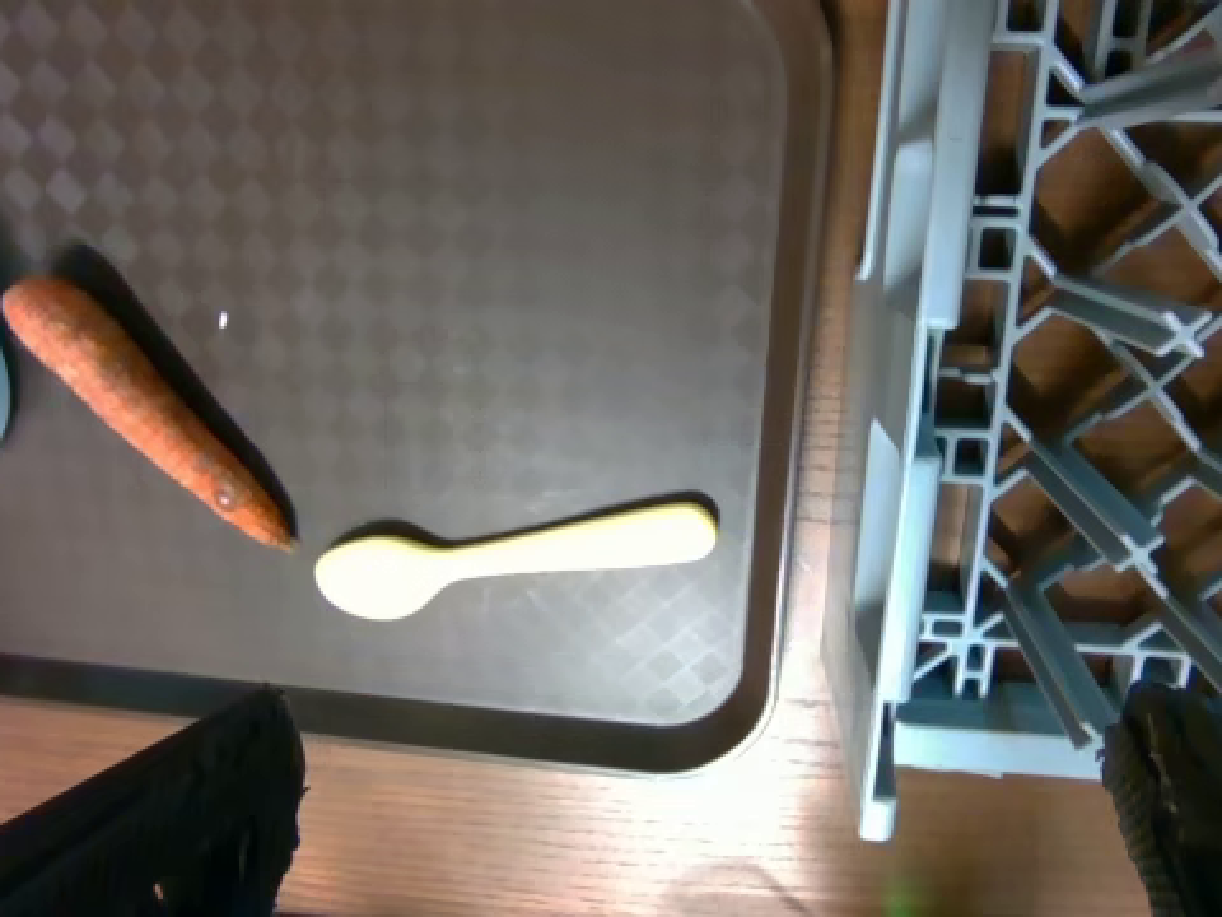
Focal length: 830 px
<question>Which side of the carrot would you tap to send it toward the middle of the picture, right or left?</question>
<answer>Left</answer>
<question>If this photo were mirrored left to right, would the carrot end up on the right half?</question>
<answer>Yes</answer>
